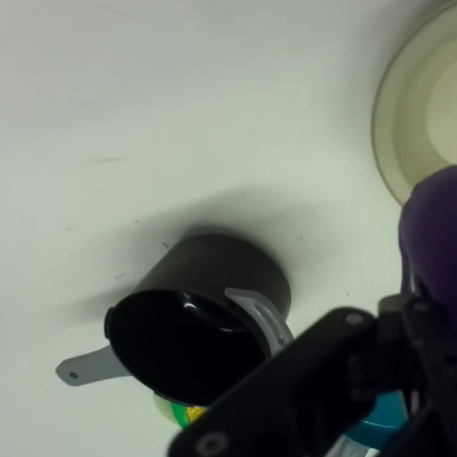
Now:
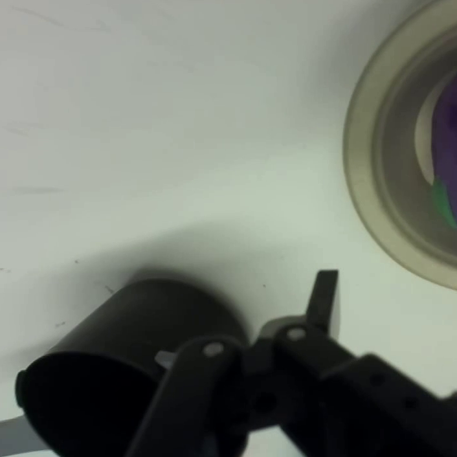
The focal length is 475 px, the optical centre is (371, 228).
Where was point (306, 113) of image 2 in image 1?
[338, 93]
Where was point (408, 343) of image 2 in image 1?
hidden
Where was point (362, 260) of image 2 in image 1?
[382, 215]
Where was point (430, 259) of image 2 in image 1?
hidden
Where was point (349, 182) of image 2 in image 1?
[377, 149]
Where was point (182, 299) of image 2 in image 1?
[233, 249]
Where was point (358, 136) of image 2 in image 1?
[385, 112]
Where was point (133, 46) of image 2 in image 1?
[194, 38]
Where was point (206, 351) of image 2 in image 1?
on the gripper
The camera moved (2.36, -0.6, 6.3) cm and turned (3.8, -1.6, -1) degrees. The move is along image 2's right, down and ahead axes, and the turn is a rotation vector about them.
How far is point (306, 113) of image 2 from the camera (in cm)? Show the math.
Match in image 1: (338, 93)
Lens distortion: small
Corrected for the turn = (338, 93) rotated by (-3.8, 1.6, 1) degrees = (354, 126)
Disparity in x = 354 - 306 = 48 px
Pixels from centre = 354 - 371 = -17 px
Depth = (focal length · move right - pixels from centre · move ahead) / disparity = (475 · 2.36 - (-17) · 6.3) / 48 = (1121 - (-107.1)) / 48 = 1228.1 / 48 = 25.6 cm
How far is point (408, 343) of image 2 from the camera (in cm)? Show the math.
Match in image 1: hidden, so can't triangulate
Depth by eye ≈ 32.7 cm
